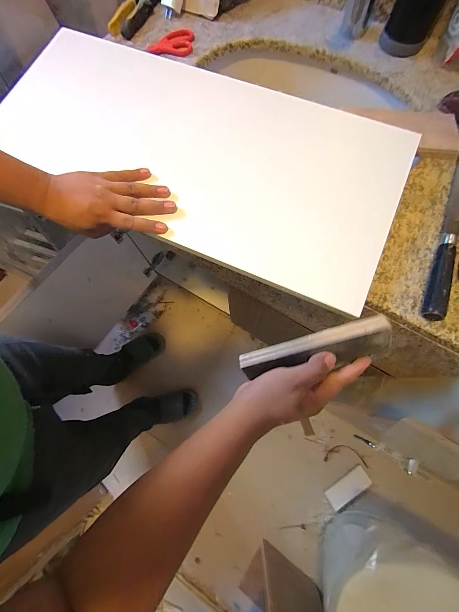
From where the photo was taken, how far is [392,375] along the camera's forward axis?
1.789 ft

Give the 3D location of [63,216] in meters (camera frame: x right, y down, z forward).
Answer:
(-0.223, -0.122, 0.336)

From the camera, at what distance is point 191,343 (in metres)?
1.226

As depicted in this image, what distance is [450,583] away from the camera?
2.001ft

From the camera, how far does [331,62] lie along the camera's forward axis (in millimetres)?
493

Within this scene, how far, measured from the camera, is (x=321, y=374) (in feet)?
0.924

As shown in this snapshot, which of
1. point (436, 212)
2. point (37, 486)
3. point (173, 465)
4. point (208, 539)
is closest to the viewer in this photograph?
point (173, 465)

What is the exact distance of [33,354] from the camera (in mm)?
558

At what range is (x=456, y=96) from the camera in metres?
0.406

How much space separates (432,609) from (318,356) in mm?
744

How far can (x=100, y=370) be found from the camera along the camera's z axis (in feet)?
3.042

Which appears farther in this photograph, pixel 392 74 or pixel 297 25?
pixel 297 25

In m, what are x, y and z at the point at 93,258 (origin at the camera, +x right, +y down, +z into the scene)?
(-0.451, -0.162, 0.835)

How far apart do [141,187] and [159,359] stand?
37.84 inches

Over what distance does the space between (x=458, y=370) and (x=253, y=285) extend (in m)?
0.350

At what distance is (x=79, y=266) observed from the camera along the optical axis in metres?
0.813

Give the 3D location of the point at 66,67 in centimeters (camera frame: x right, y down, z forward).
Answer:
(-33.5, -49.2, 49.6)

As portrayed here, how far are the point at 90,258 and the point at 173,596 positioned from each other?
4.020 ft

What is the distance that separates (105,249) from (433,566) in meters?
1.239

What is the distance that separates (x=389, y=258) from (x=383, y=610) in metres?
0.782

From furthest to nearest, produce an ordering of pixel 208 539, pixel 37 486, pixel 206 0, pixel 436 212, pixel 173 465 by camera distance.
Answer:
pixel 208 539 → pixel 206 0 → pixel 37 486 → pixel 436 212 → pixel 173 465

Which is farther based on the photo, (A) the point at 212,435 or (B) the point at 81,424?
(B) the point at 81,424

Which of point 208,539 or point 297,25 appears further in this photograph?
point 208,539
